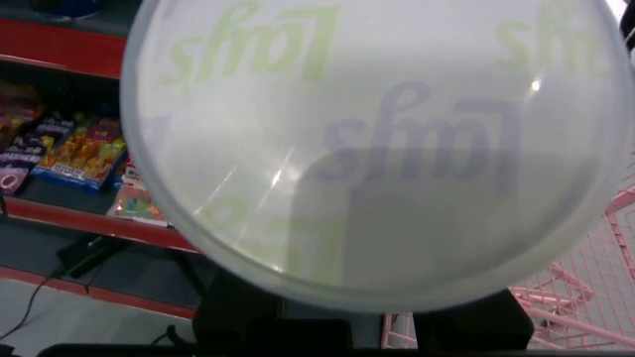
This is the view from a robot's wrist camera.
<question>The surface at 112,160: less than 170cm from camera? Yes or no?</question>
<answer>yes</answer>
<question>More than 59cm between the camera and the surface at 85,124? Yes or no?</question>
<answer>yes</answer>
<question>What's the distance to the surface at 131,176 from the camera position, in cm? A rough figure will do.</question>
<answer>approximately 69cm</answer>
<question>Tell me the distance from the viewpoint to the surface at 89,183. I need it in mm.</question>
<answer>approximately 678mm</answer>
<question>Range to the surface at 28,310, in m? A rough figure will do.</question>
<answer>approximately 0.99m</answer>
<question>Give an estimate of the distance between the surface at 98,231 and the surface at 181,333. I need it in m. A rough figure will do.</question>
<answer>approximately 0.45m</answer>
